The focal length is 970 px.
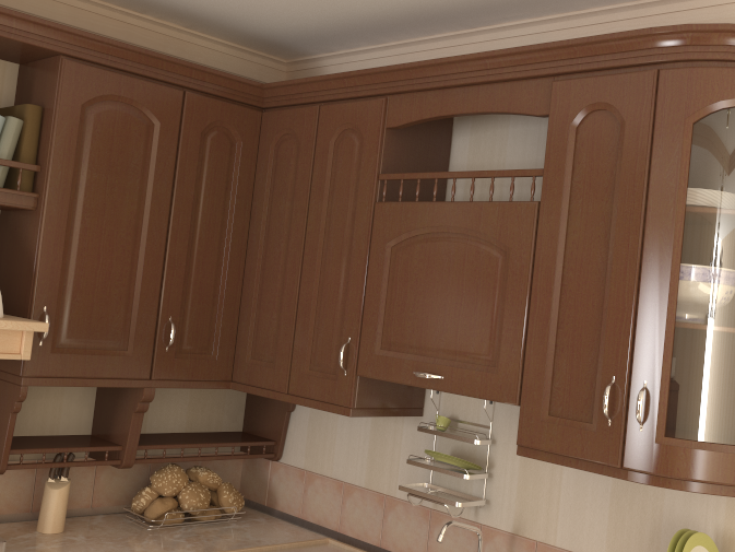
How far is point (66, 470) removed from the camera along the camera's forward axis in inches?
121

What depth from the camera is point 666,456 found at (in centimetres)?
208

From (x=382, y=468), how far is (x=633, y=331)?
122 centimetres

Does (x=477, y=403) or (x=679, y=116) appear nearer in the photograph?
(x=679, y=116)

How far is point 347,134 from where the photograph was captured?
2.96 metres

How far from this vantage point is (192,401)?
139 inches

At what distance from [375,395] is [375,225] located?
502 mm

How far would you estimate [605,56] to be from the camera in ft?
7.44

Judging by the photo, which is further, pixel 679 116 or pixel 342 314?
pixel 342 314

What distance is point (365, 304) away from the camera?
9.25ft

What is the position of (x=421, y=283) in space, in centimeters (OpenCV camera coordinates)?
(15, 2, 267)

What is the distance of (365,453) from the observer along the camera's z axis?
320 centimetres

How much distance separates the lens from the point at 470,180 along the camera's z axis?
9.76ft

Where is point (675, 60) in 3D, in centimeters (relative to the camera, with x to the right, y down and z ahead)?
(70, -49, 215)

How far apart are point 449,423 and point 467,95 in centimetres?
97

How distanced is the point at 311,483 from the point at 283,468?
17 cm

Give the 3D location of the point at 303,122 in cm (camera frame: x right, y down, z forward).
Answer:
(-21, -49, 312)

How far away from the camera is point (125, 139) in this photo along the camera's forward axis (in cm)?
296

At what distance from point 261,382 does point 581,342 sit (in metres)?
1.23

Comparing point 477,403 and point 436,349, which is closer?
point 436,349

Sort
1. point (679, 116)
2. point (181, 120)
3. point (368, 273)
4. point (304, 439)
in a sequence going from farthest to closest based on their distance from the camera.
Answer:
point (304, 439), point (181, 120), point (368, 273), point (679, 116)

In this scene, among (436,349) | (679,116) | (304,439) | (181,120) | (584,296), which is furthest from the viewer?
(304,439)

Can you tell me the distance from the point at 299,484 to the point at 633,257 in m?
1.69
